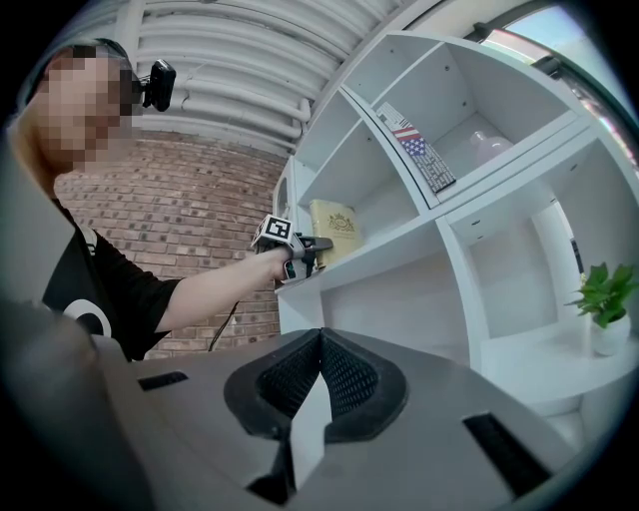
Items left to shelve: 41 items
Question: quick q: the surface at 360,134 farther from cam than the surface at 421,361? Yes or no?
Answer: yes

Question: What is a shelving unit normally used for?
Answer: It is used for storing and displaying things.

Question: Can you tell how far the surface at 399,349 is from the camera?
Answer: about 2.8 in

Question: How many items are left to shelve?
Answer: 41 items

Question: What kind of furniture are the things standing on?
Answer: White shelves

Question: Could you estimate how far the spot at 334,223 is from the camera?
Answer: about 18.0 in

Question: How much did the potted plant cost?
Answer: I can't tell the plant's price from the photo.

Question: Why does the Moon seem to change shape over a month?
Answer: As it orbits Earth, we see different amounts of its sunlit side.

